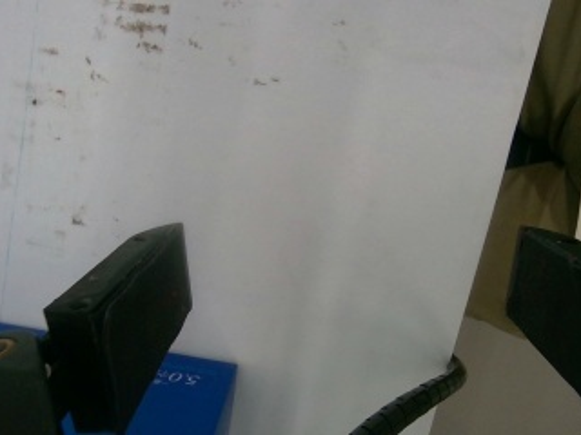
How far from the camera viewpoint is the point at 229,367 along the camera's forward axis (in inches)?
10.23

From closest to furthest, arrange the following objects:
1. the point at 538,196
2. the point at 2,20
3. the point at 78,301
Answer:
the point at 78,301, the point at 2,20, the point at 538,196

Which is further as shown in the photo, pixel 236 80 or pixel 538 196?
pixel 538 196

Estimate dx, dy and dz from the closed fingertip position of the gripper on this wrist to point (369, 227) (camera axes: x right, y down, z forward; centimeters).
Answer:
(3.6, -0.1, 13.8)

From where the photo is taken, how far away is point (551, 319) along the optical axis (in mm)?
78

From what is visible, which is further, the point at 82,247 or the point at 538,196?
the point at 538,196

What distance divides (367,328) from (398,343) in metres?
0.023

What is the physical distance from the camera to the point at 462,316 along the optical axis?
25.6 cm

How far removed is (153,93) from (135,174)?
0.051 m

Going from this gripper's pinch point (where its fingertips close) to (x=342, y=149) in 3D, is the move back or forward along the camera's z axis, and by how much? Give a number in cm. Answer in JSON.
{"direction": "forward", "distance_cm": 13.2}

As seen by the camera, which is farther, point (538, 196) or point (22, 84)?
point (538, 196)

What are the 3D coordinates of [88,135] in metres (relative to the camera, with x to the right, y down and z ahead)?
(-0.125, -0.051, 0.249)

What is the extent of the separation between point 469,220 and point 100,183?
23.5cm

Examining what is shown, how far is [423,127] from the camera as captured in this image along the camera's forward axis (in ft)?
0.793

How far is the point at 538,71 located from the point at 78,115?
1.231 feet

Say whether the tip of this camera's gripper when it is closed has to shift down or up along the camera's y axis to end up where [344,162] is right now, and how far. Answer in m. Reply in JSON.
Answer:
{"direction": "up", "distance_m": 0.042}

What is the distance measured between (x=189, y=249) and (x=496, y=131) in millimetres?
208

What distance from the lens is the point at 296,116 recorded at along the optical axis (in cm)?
24.3

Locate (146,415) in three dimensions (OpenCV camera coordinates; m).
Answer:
(-0.074, 0.102, 0.204)

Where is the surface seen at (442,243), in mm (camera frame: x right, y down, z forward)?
(98, 17, 250)

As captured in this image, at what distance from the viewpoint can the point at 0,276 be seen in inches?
10.30

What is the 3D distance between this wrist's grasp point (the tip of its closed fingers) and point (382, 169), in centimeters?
14.5

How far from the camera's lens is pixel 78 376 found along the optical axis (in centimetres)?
6.6

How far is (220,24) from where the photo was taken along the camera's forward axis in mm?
238

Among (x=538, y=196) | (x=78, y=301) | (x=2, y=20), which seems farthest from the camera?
(x=538, y=196)

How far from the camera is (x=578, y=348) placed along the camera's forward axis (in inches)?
2.81

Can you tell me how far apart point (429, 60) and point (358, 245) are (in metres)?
0.122
